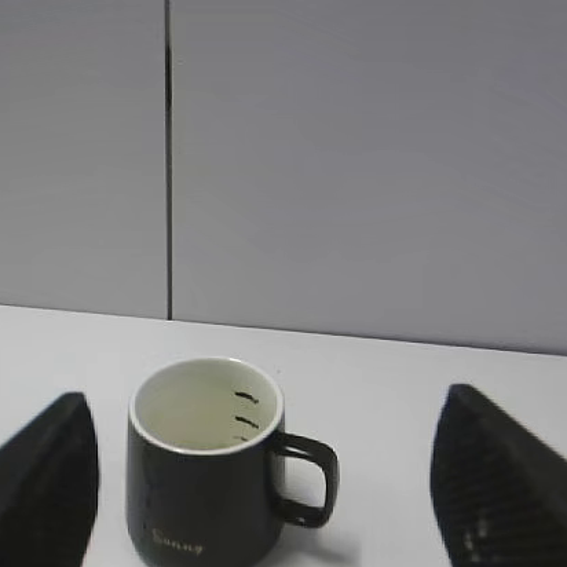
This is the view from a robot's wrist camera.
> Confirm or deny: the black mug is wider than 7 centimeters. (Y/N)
Y
